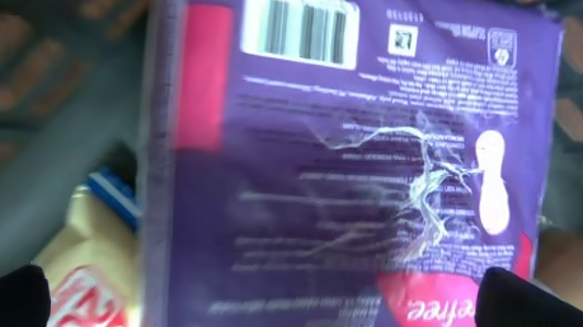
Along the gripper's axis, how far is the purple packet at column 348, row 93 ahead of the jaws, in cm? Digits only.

3.3

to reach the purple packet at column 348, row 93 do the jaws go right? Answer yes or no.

yes

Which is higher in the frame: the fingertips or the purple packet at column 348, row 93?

the purple packet at column 348, row 93

